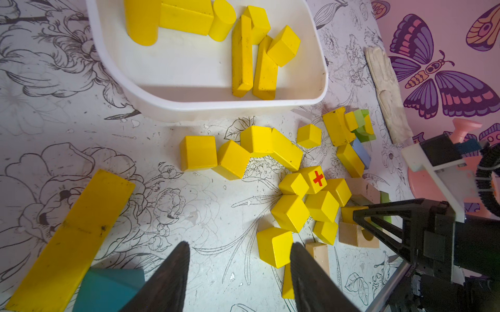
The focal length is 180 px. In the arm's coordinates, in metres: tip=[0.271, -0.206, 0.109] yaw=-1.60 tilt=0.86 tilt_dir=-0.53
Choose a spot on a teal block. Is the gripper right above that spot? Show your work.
Teal block: at (110, 286)
Where the gripper would land: (193, 228)
Gap right in the picture: about -0.063 m
Gap up in the picture: about -0.032 m
Picture right, in the arm's axes = (cos(yaw), sin(yaw)) = (cos(-1.60), sin(-1.60)) = (-0.029, -1.000)
Picture up, in the arm's axes = (-sin(yaw), cos(yaw)) = (1.000, -0.029)
Move = gap right * picture right + gap up * picture up = -0.063 * (-0.029, -1.000) + (-0.032) * (1.000, -0.029) = (-0.030, 0.064) m
Goal = tip + move = (0.271, -0.206) + (-0.030, 0.064) = (0.241, -0.142) m
Distance to move = sqrt((-0.030)^2 + 0.064^2) = 0.071 m
Lined up (within 0.02 m)? 0.071 >= 0.02, so no
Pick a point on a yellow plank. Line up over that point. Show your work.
Yellow plank: at (44, 293)
Where the gripper would land: (193, 228)
Gap right in the picture: about -0.099 m
Gap up in the picture: about -0.030 m
Picture right, in the arm's axes = (cos(yaw), sin(yaw)) = (cos(-1.60), sin(-1.60)) = (-0.029, -1.000)
Picture up, in the arm's axes = (-sin(yaw), cos(yaw)) = (1.000, -0.029)
Move = gap right * picture right + gap up * picture up = -0.099 * (-0.029, -1.000) + (-0.030) * (1.000, -0.029) = (-0.027, 0.100) m
Goal = tip + move = (0.271, -0.206) + (-0.027, 0.100) = (0.244, -0.106) m
Distance to move = sqrt((-0.027)^2 + 0.100^2) = 0.104 m
Lined up before the move (within 0.02 m)? 0.104 >= 0.02, so no
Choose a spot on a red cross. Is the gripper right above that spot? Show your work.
Red cross: at (320, 177)
Where the gripper would land: (193, 228)
Gap right in the picture: about 0.161 m
Gap up in the picture: about 0.056 m
Picture right, in the arm's axes = (cos(yaw), sin(yaw)) = (cos(-1.60), sin(-1.60)) = (-0.029, -1.000)
Picture up, in the arm's axes = (-sin(yaw), cos(yaw)) = (1.000, -0.029)
Move = gap right * picture right + gap up * picture up = 0.161 * (-0.029, -1.000) + 0.056 * (1.000, -0.029) = (0.051, -0.163) m
Goal = tip + move = (0.271, -0.206) + (0.051, -0.163) = (0.322, -0.369) m
Distance to move = sqrt(0.051^2 + (-0.163)^2) = 0.171 m
Lined up (within 0.02 m)? 0.171 >= 0.02, so no
